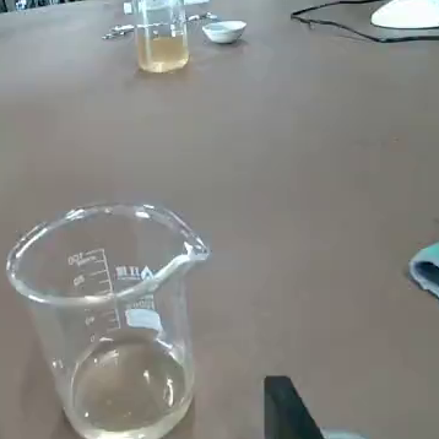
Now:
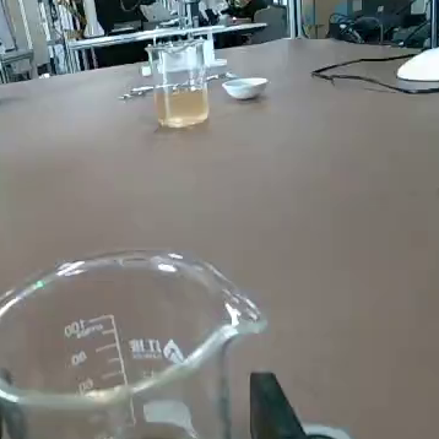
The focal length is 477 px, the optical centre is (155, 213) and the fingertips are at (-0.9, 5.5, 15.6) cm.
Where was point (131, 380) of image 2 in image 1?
[116, 291]
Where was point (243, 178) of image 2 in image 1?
[216, 126]
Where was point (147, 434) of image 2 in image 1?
[129, 335]
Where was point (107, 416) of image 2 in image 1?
[99, 319]
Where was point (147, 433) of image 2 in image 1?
[129, 334]
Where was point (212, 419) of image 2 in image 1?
[175, 322]
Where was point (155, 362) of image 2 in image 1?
[134, 282]
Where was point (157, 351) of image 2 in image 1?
[136, 274]
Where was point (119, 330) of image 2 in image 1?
[108, 260]
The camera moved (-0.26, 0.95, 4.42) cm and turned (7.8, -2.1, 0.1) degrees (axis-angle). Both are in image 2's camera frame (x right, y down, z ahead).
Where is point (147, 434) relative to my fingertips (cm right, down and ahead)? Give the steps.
In image 1: (129, 335)
Lens distortion: small
Corrected for the turn = (129, 335) rotated by (-7.8, 2.1, -0.1) degrees = (146, 407)
Disparity in y = 407 - 434 = -27 px
Pixels from centre = 407 - 213 = 194 px
Depth = (focal length · move down - pixels from centre · move ahead) / disparity = (477 · 0.95 - 194 · 4.42) / (-27) = (453.15 - 857.48) / (-27) = -404.33 / (-27) = 15.0 cm
Right of the camera = (x - centre x) · depth / focal length = (147 - 155) · 15.0 / 477 = -0.3 cm
Down from the camera = (y - centre y) · depth / focal length = (434 - 213) · 15.0 / 477 = 6.9 cm
From the fingertips = (right, down, depth) - fingertips = (-0.3, 6.9, 15.0) - (-0.9, 5.5, 15.6) = (0.6, 1.4, -0.6) cm
Between the fingers? maybe
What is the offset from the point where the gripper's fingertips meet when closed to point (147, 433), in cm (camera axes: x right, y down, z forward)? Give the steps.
In image 1: (129, 334)
Lens distortion: small
Corrected for the turn = (129, 334) rotated by (-7.8, 2.1, -0.1) degrees = (146, 406)
Disparity in y = 406 - 433 = -27 px
Pixels from centre = 406 - 213 = 193 px
Depth = (focal length · move down - pixels from centre · move ahead) / disparity = (477 · 0.95 - 193 · 4.42) / (-27) = (453.15 - 853.06) / (-27) = -399.91 / (-27) = 14.8 cm
Right of the camera = (x - centre x) · depth / focal length = (147 - 155) · 14.8 / 477 = -0.2 cm
Down from the camera = (y - centre y) · depth / focal length = (433 - 213) · 14.8 / 477 = 6.8 cm
From the fingertips = (right, down, depth) - fingertips = (-0.2, 6.8, 14.8) - (-0.9, 5.5, 15.6) = (0.7, 1.3, -0.8) cm
Between the fingers? maybe
